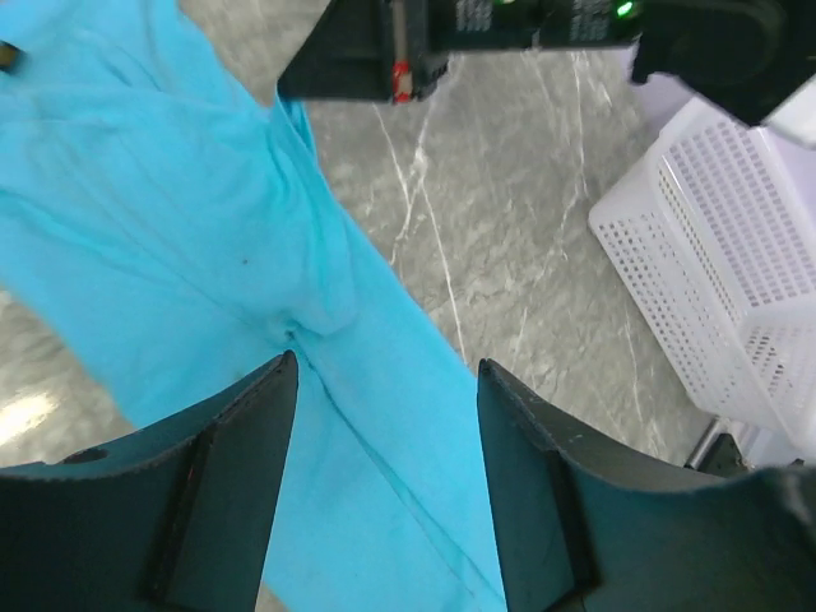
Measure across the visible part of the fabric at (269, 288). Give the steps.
Actual size ≈ 19.8 cm
Edge pixels: (126, 416), (348, 219)
Size in the image = √((348 − 126)² + (416 − 219)²) = 297 px
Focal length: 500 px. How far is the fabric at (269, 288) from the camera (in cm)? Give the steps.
Depth = focal length × actual size / size in the image = 500 × 19.8 / 297 = 33.3 cm
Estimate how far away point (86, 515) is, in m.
0.053
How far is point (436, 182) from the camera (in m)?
0.439
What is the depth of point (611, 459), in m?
0.077
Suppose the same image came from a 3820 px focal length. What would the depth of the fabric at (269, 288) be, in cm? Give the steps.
Depth = focal length × actual size / size in the image = 3820 × 19.8 / 297 = 254.7 cm
